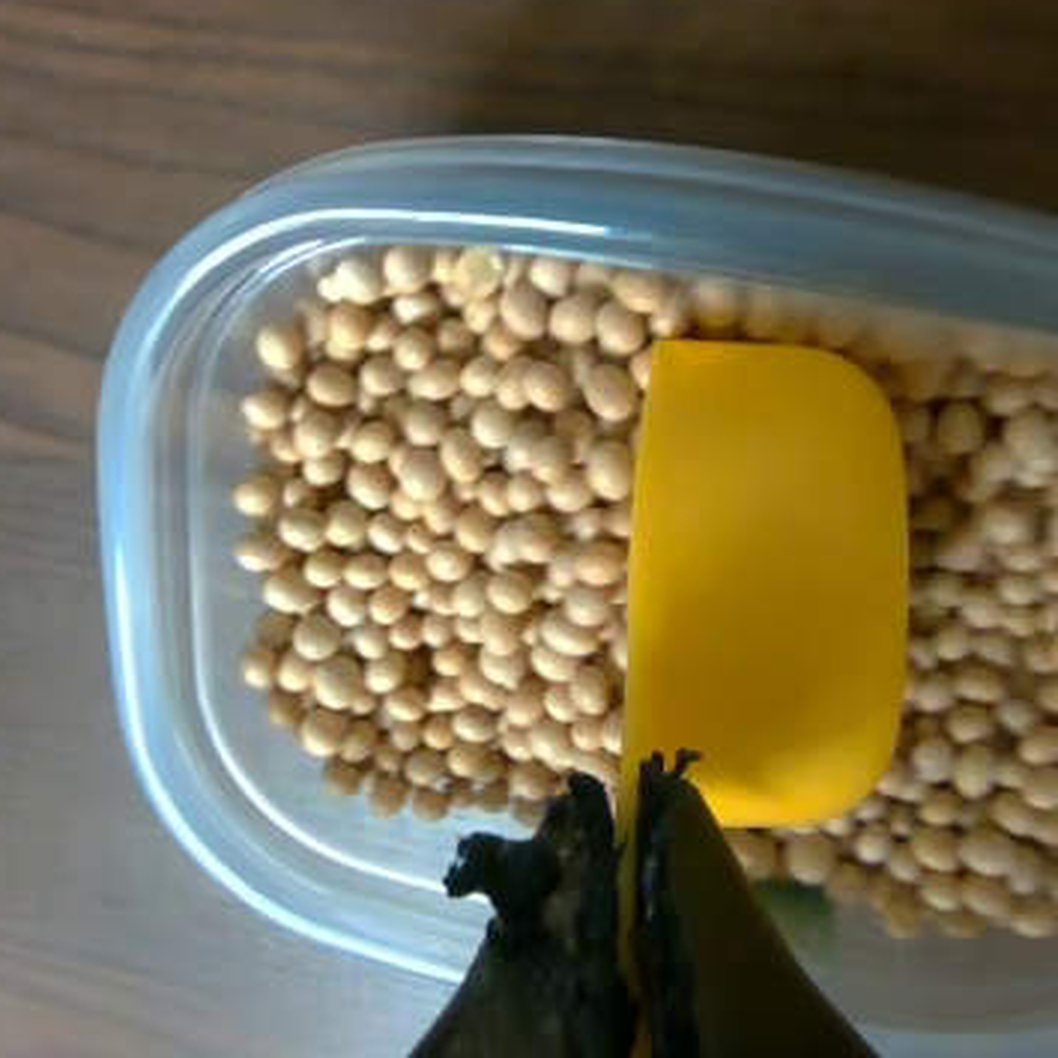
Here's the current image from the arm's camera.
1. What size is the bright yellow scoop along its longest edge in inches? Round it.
2 inches
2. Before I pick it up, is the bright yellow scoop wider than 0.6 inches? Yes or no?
yes
